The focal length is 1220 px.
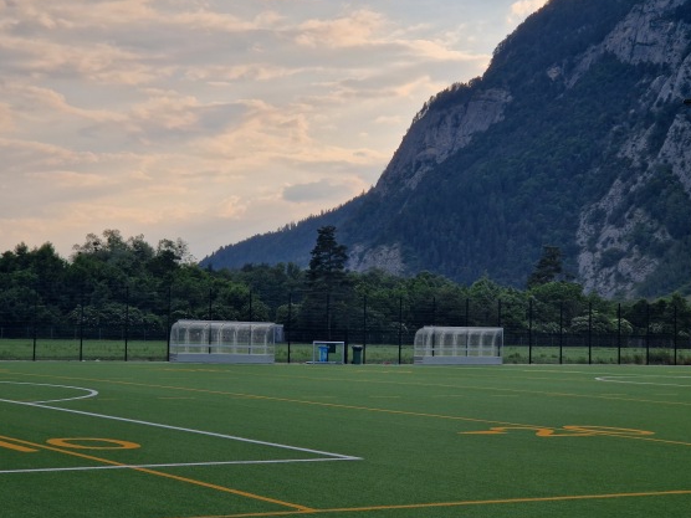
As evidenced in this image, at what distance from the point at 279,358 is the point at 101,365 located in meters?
20.4

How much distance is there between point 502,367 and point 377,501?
150ft

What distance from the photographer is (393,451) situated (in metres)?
15.5

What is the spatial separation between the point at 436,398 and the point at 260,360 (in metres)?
27.0

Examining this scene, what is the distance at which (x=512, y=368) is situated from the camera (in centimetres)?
5456

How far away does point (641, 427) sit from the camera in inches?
801

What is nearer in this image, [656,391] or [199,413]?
[199,413]

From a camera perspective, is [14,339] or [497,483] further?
[14,339]

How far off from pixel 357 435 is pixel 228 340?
36.4 metres

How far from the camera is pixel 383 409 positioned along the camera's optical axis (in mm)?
23632

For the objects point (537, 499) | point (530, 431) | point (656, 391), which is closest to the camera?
point (537, 499)

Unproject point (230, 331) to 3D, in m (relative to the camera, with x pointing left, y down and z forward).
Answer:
(5.08, 3.19, 53.76)

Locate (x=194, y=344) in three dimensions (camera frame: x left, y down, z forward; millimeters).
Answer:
(6610, 3754, 53255)

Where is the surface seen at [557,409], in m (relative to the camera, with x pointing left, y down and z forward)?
(-4.33, 3.07, 24.87)

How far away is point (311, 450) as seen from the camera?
15506 millimetres

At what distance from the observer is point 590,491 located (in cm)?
1220

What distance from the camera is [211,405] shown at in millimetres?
23688

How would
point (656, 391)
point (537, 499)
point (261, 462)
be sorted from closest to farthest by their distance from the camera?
point (537, 499)
point (261, 462)
point (656, 391)

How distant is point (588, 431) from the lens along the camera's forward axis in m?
19.2

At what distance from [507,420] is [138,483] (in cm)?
1069

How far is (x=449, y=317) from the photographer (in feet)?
229

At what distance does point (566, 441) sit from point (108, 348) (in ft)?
195
